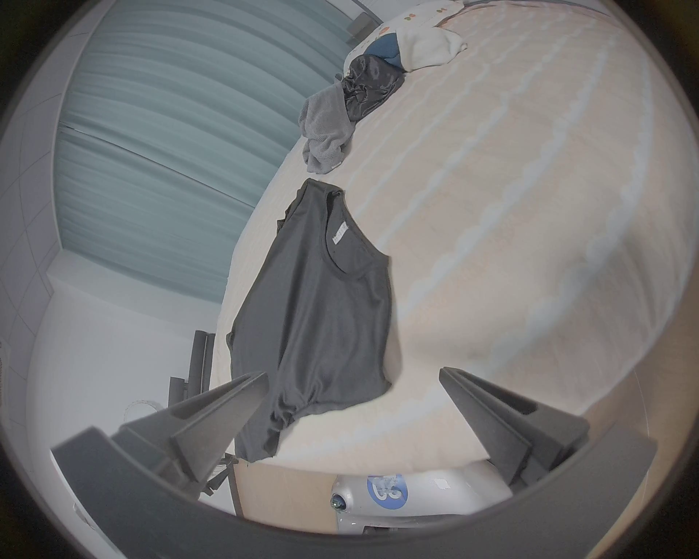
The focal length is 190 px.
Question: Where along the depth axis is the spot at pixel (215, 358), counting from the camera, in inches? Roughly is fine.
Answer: 31

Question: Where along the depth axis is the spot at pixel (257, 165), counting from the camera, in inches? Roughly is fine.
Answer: 50

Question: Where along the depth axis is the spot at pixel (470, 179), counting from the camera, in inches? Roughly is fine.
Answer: 5

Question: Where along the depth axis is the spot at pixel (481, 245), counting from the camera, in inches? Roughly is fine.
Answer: 5

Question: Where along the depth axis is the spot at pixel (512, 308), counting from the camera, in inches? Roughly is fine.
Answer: 4

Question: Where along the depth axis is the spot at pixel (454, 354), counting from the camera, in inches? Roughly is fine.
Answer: 5

